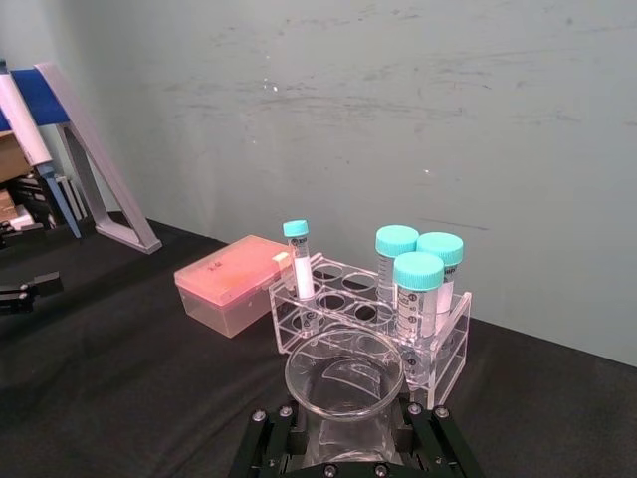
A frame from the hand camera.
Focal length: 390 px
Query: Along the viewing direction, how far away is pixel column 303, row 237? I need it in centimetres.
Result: 34.1
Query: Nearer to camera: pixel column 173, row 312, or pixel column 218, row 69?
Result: pixel column 173, row 312
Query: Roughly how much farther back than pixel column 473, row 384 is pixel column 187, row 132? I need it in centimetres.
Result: 68.9
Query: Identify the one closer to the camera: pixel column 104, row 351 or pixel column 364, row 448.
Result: pixel column 364, row 448
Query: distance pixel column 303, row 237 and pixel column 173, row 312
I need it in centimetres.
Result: 21.1
